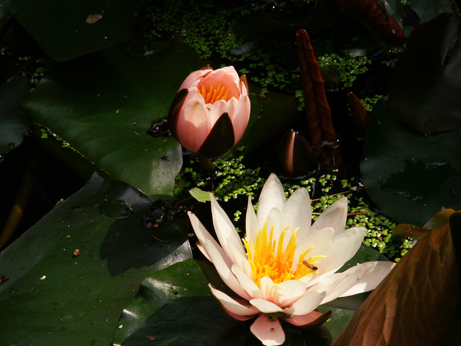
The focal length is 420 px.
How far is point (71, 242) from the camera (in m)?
0.262
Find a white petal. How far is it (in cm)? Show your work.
Pixel: (225, 230)
Opposite edges: (209, 194), (236, 262)
Span in pixels = √((236 − 209)² + (262 − 194)²) = 73 px
Real span ≈ 4.0 cm
Distance = focal length × real span ÷ span in pixels = 420 × 4.0 ÷ 73 = 23.0 cm
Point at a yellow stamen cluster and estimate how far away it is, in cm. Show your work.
Pixel: (276, 257)
Opposite edges: (243, 243), (317, 271)
Span in pixels = √((317 − 243)² + (271 − 243)²) = 79 px
Real span ≈ 4.2 cm
Distance = focal length × real span ÷ span in pixels = 420 × 4.2 ÷ 79 = 22.3 cm
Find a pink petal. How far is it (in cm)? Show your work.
Pixel: (192, 126)
Opposite edges: (190, 151), (193, 101)
Span in pixels = √((193 − 190)² + (151 − 101)²) = 50 px
Real span ≈ 3.1 cm
Distance = focal length × real span ÷ span in pixels = 420 × 3.1 ÷ 50 = 26.0 cm
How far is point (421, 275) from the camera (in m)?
0.176
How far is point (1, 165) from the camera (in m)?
0.325
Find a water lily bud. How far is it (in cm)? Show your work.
Pixel: (210, 111)
Opposite edges: (192, 152), (231, 66)
Span in pixels = √((231 − 192)² + (152 − 66)²) = 94 px
Real span ≈ 5.9 cm
Distance = focal length × real span ÷ span in pixels = 420 × 5.9 ÷ 94 = 26.4 cm
